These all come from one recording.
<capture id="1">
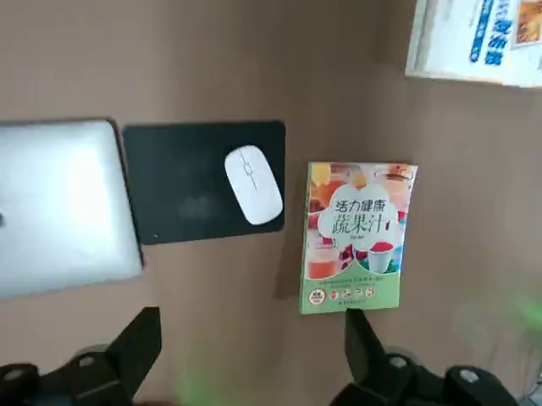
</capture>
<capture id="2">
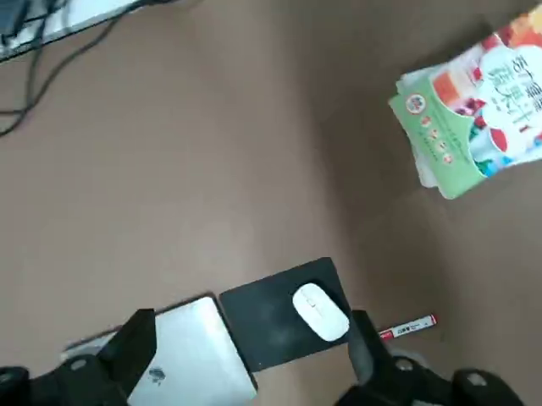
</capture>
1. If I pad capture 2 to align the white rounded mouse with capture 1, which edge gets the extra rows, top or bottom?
bottom
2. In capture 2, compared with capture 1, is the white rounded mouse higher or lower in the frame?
lower
